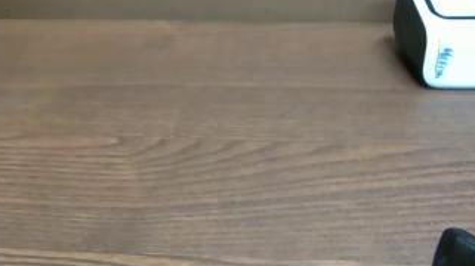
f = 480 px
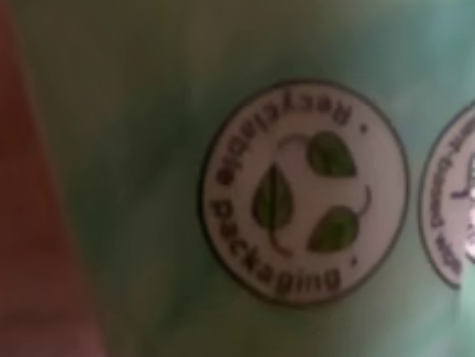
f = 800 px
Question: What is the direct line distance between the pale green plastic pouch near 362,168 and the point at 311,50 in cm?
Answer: They're about 1.1 cm apart.

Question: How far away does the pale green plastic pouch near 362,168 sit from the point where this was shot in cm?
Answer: 6.3 cm.

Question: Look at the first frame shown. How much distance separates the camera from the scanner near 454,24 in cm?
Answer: The depth is 47.1 cm.

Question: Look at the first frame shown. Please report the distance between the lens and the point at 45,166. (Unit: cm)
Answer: Depth: 36.5 cm.

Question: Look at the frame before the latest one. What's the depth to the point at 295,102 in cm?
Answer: I'd say 46.3 cm.

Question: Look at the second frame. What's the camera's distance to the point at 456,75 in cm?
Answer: Depth: 6.4 cm.

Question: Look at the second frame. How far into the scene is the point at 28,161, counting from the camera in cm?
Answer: Approximately 36.4 cm.

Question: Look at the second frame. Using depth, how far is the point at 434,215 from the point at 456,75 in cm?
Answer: It's about 1.2 cm.

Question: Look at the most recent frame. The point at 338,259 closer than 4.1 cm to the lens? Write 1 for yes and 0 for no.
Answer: 0

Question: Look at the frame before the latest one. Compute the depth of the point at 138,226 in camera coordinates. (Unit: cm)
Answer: Approximately 32.4 cm.

